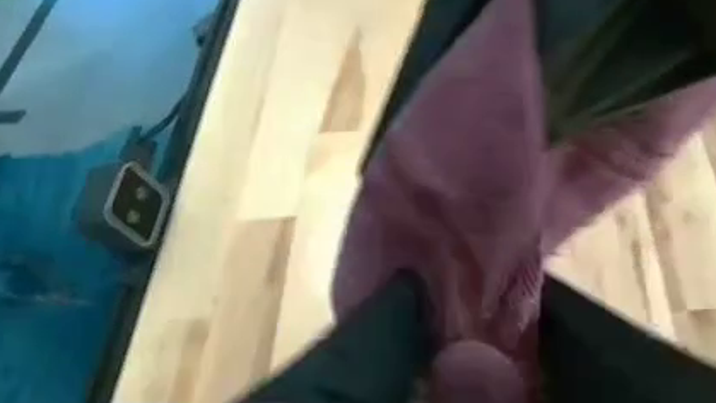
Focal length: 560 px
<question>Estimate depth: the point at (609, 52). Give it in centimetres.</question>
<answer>I'd say 10.2 centimetres.</answer>
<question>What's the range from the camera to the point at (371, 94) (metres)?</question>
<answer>0.417 metres from the camera.</answer>
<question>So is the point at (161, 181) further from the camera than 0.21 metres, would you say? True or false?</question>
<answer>true</answer>
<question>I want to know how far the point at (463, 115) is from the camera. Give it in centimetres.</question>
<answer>The point at (463, 115) sits about 9.5 centimetres away.</answer>
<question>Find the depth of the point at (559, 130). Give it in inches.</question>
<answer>Approximately 4.1 inches.</answer>
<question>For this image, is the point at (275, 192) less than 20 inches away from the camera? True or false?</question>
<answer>true</answer>
